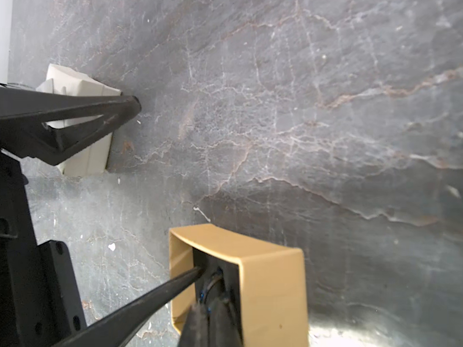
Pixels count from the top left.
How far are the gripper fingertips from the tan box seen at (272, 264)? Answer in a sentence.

Right now, the tan box seen at (272, 264) is 28 millimetres from the gripper tips.

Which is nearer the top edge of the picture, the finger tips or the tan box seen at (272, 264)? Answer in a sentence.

The tan box seen at (272, 264) is nearer the top of the picture than the finger tips.

